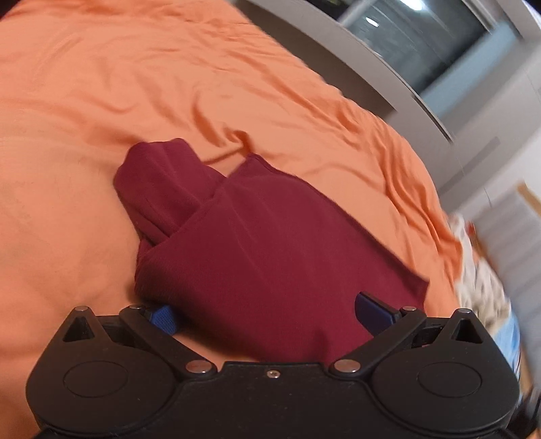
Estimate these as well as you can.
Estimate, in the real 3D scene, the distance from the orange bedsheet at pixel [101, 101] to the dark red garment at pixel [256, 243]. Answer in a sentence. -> The straight-line distance between the orange bedsheet at pixel [101, 101] and the dark red garment at pixel [256, 243] is 25.3cm.
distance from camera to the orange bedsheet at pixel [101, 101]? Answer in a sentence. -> From the lens, the orange bedsheet at pixel [101, 101] is about 21.8cm away.
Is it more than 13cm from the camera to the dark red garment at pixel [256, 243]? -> yes
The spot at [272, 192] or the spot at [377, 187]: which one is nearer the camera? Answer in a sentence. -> In the depth comparison of the spot at [272, 192] and the spot at [377, 187], the closer one is the spot at [272, 192].
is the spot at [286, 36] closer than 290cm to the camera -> yes
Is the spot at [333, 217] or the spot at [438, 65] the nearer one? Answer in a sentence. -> The spot at [333, 217] and the spot at [438, 65] differ in depth, and the closer of them is the spot at [333, 217].
